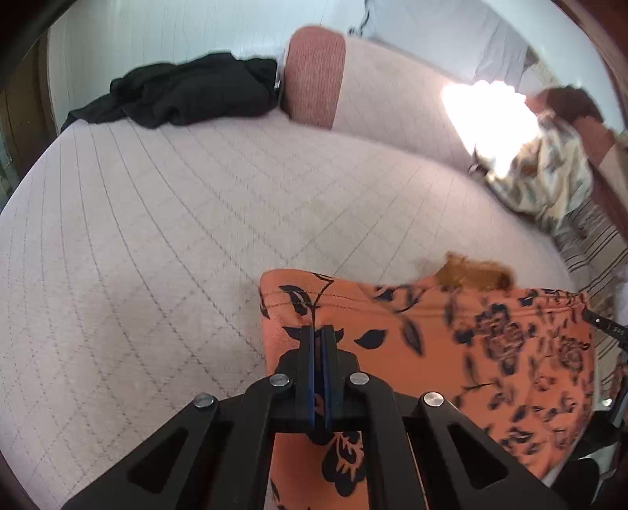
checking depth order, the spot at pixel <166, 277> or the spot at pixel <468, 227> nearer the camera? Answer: spot at pixel <166, 277>
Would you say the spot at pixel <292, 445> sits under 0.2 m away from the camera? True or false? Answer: true
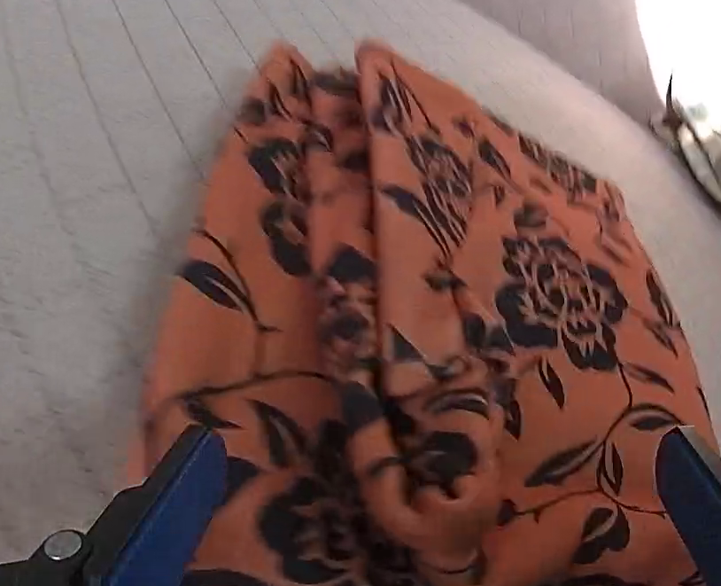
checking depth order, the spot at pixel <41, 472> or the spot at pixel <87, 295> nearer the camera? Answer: spot at pixel <41, 472>
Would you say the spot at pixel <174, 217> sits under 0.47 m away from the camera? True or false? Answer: true
